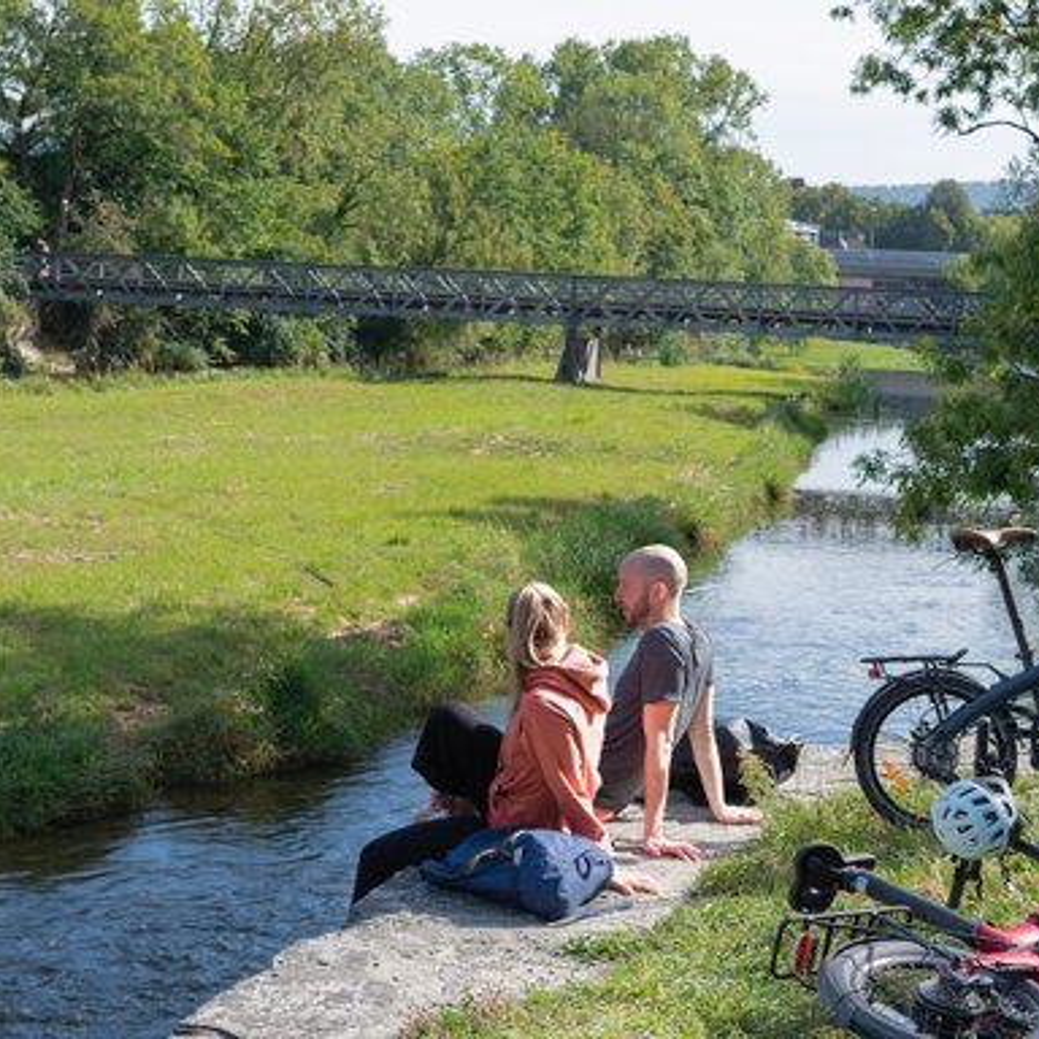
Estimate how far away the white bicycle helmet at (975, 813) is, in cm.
598.0
